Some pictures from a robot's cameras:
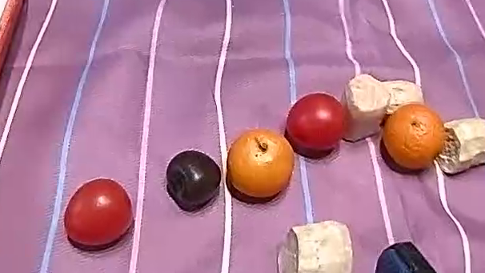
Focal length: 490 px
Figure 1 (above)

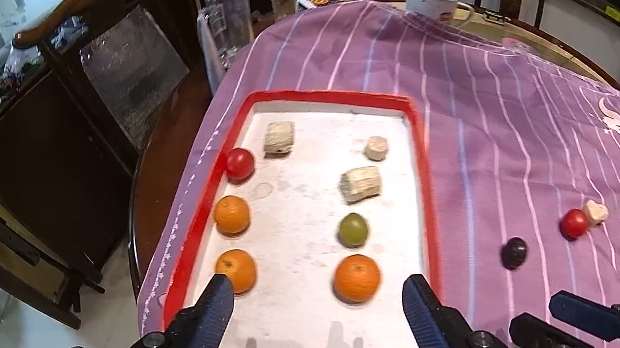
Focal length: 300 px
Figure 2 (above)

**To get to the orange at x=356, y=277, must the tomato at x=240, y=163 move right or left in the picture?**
Right.

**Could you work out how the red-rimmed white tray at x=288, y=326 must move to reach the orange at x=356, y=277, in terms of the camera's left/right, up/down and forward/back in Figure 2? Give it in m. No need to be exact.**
Right: 0.05 m / up: 0.04 m / back: 0.01 m.

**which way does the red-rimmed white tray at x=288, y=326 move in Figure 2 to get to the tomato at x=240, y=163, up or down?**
Up.

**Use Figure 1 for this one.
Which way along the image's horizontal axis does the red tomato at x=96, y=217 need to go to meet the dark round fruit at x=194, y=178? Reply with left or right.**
Right.

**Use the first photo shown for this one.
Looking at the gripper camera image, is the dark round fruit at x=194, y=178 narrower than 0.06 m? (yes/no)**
Yes.

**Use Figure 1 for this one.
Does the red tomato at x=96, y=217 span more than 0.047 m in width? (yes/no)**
No.

